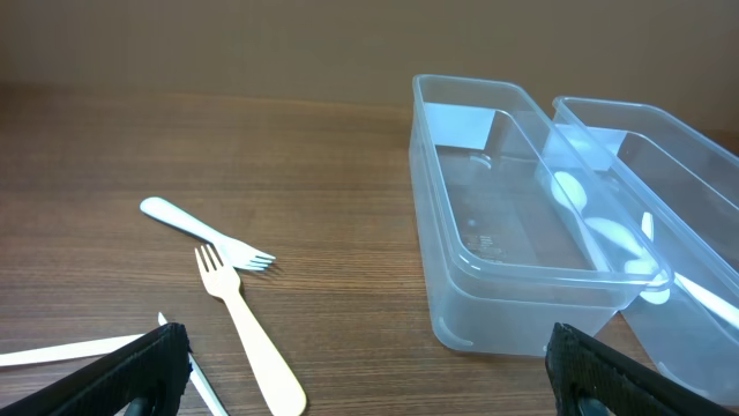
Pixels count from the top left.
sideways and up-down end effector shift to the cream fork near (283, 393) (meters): 0.054 left, then 0.135 down
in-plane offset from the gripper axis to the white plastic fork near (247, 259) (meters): 0.104 left, then 0.107 down
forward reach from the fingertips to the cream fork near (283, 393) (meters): 0.089
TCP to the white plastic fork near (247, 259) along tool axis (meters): 0.197
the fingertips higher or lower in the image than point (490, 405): higher
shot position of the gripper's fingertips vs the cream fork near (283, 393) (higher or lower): higher
